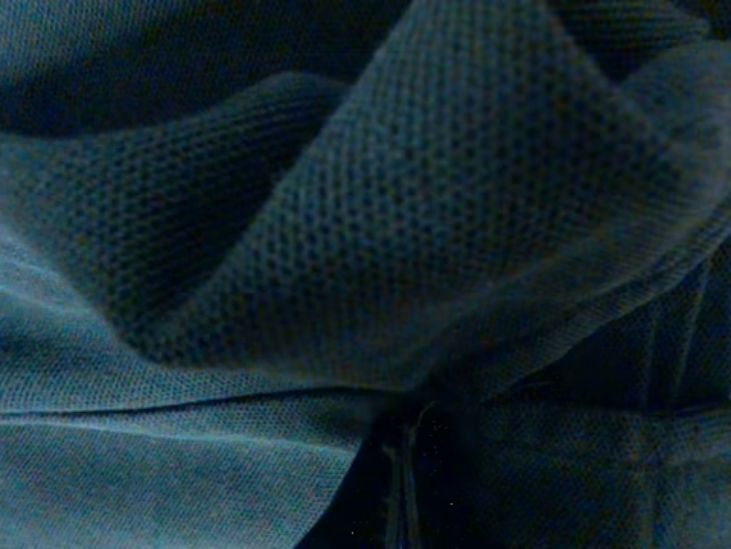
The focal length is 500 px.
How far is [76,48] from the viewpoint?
92mm

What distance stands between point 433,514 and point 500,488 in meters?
0.038

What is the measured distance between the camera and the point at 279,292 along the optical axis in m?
0.063

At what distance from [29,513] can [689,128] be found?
0.505 ft

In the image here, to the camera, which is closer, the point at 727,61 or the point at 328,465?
the point at 727,61

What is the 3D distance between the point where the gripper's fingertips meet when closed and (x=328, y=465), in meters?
0.015

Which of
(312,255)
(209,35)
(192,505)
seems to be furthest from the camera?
(192,505)

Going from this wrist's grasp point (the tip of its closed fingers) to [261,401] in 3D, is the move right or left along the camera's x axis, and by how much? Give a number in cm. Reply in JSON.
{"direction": "left", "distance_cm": 2.6}

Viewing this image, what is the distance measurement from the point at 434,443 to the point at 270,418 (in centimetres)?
3.3

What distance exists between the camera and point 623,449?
84 millimetres

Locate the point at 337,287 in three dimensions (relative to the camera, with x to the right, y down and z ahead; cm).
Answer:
(-0.3, 0.2, 6.2)

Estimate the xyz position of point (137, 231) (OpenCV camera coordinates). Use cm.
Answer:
(-2.9, -0.5, 6.4)

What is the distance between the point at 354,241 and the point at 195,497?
0.265ft

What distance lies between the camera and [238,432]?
0.098 m

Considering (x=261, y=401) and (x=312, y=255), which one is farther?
(x=261, y=401)

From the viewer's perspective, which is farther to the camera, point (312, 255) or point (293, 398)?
point (293, 398)

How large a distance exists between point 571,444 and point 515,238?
0.048 metres

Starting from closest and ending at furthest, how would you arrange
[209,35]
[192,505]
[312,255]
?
[312,255], [209,35], [192,505]

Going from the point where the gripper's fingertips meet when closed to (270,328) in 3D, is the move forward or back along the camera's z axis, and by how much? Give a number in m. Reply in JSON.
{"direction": "back", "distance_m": 0.030}

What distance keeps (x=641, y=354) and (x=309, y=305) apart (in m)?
0.058

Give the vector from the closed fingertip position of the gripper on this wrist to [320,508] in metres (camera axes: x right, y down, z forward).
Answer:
(-0.016, 0.013, 0.007)

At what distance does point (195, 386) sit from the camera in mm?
97

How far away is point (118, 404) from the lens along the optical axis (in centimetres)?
10.1

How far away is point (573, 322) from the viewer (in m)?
0.081

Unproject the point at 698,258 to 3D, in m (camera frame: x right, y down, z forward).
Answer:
(0.052, -0.003, 0.074)

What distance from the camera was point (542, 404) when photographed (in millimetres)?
87

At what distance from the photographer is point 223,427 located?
9.9 cm
